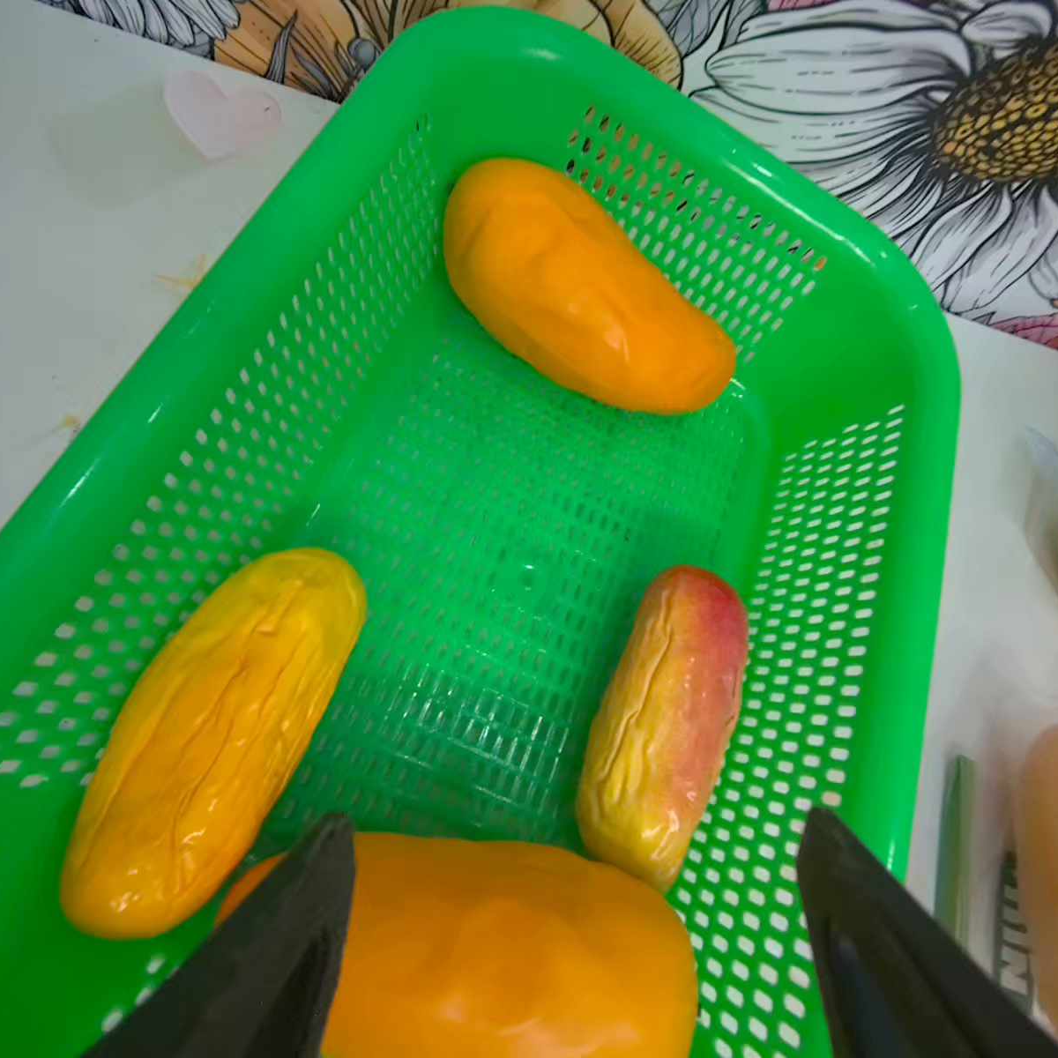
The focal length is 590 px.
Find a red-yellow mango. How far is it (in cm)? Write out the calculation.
Pixel: (661, 725)
Opposite edges: (602, 698), (727, 750)
Span in pixels = √((727 − 602)² + (750 − 698)²) = 135 px
True span ≈ 5.3 cm
Distance = focal length × true span / span in pixels = 590 × 5.3 / 135 = 23.2 cm
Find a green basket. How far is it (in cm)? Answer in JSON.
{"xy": [937, 367], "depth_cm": 26.5}
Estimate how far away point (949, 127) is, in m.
0.312
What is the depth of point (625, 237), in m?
0.271
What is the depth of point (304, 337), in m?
0.207
